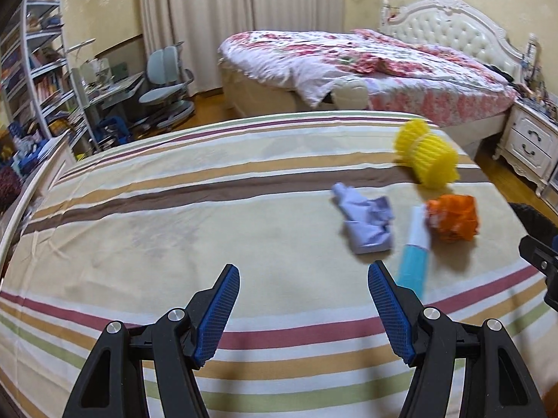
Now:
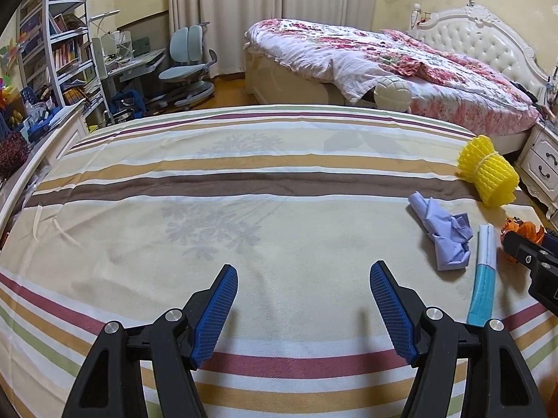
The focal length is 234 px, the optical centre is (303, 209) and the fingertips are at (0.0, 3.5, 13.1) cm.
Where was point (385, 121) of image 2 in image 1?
[328, 121]
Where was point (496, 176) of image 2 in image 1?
[430, 156]
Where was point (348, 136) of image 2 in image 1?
[287, 141]
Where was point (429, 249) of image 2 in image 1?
[349, 235]
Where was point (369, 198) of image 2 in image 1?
[292, 194]
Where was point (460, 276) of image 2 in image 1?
[384, 258]
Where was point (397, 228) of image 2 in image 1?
[317, 218]
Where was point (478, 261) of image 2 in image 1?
[407, 242]
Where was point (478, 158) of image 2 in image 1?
[410, 141]
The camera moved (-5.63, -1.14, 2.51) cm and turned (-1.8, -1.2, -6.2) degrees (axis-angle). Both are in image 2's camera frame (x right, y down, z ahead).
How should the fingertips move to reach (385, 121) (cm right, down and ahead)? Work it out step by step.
In image 1: (328, 121)
Lens distortion: too large to triangulate
Estimated depth: about 29.6 cm
Right of the camera: about 11.4 cm
Down from the camera: about -12.3 cm
From the fingertips = (right, down, depth) - fingertips = (11.4, -12.3, 29.6) - (0.0, 3.5, 13.1) = (11.4, -15.8, 16.5) cm
Between the fingers? no
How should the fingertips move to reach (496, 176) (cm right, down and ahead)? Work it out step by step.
In image 1: (430, 156)
Lens distortion: too large to triangulate
Estimated depth: about 16.5 cm
Right of the camera: about 18.5 cm
Down from the camera: about -3.1 cm
From the fingertips = (right, down, depth) - fingertips = (18.5, -3.1, 16.5) - (0.0, 3.5, 13.1) = (18.5, -6.6, 3.4) cm
Between the fingers? no
